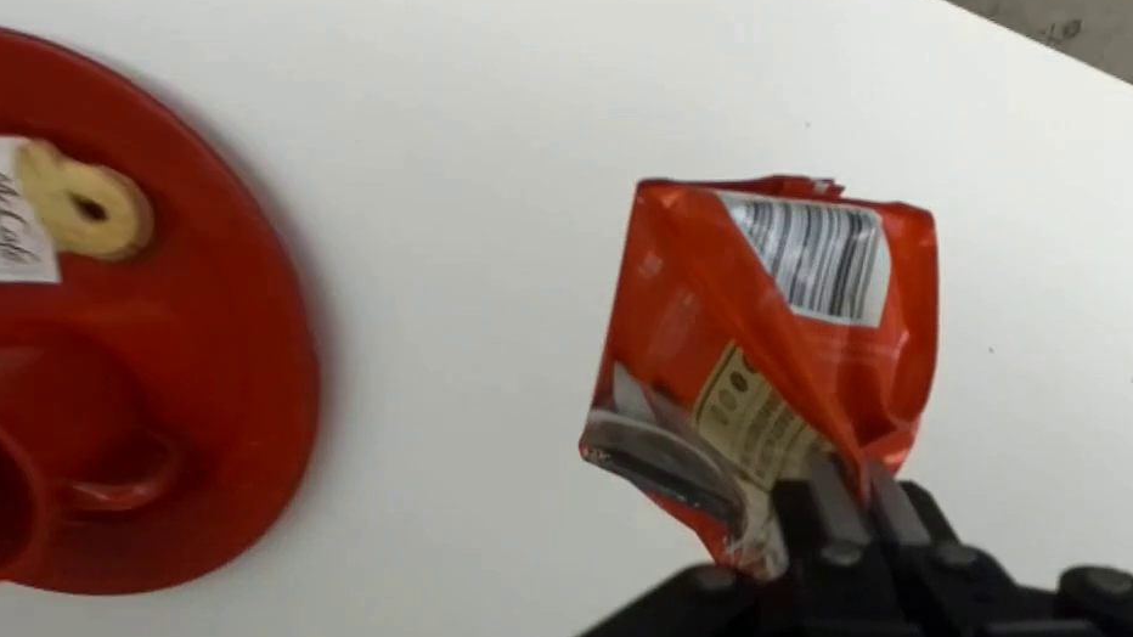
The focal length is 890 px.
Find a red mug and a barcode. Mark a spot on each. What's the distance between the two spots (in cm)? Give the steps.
Red mug: at (20, 417), depth ≈ 33.9 cm
Barcode: at (818, 241), depth ≈ 17.0 cm
Difference across the image ≈ 27.9 cm
Depth difference = 33.9 - 17.0 = 16.9 cm
Straight-line distance = √(difference across the image² + depth difference²) = √(27.9² + 16.9²) = 32.6 cm
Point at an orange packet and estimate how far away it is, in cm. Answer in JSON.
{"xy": [770, 334], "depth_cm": 16.2}
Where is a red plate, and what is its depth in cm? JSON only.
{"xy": [192, 310], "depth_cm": 38.9}
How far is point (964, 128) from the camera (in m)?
0.346
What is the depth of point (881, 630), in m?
0.105
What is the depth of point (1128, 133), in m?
0.344
